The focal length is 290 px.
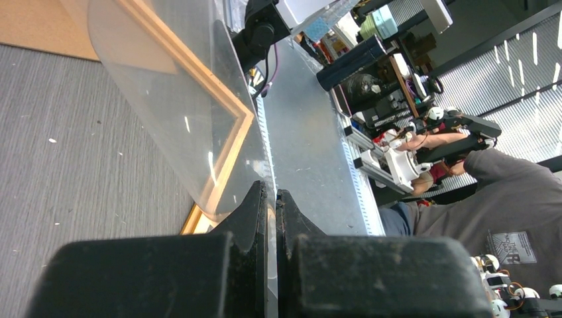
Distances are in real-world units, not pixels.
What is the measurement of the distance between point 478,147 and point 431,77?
9.989 ft

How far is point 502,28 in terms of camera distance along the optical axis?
3569 mm

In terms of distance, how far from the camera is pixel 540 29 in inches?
131.82

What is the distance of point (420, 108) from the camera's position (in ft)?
8.772

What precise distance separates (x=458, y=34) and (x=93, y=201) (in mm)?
4733

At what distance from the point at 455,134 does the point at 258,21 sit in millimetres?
816

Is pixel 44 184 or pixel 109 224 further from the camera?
pixel 109 224

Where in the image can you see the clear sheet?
[173, 99]

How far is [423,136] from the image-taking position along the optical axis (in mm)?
979

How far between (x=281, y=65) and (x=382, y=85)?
9.161 ft

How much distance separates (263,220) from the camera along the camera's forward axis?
107mm

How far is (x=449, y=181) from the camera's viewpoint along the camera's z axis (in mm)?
3186

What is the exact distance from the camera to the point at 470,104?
11.755 feet

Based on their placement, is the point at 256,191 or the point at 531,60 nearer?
the point at 256,191

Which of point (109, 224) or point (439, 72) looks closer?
point (109, 224)

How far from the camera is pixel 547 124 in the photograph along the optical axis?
311.6cm

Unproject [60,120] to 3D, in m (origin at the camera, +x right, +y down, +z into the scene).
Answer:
(-0.219, -0.039, 0.282)

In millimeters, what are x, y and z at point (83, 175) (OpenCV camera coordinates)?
(-194, 15, 278)
